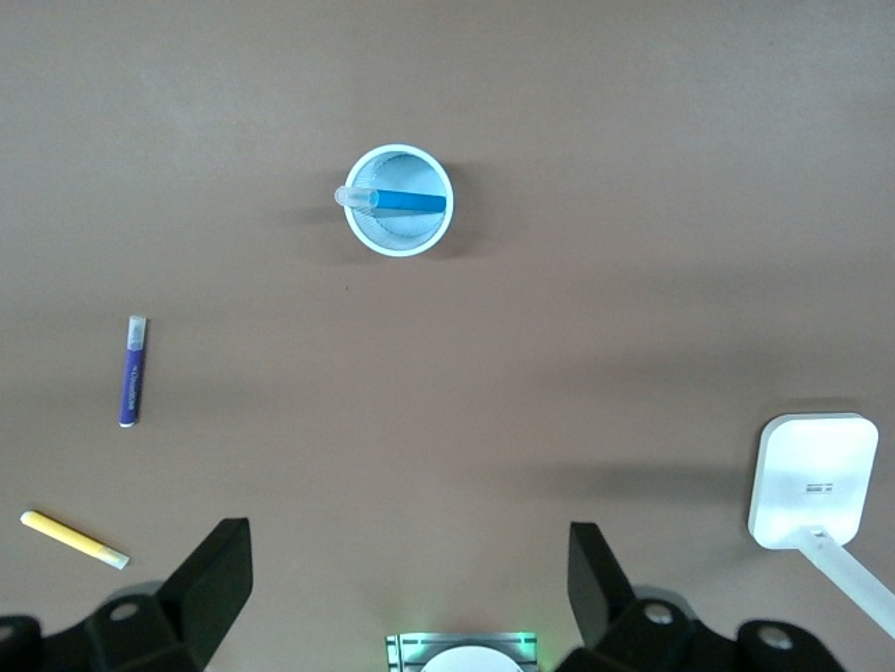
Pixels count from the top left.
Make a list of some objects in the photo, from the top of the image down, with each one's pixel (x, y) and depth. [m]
- white round object: [397, 167]; 0.515 m
- blue marker: [347, 196]; 0.431 m
- blue marker: [136, 335]; 0.578 m
- white desk lamp: [814, 471]; 0.591 m
- yellow marker: [37, 521]; 0.646 m

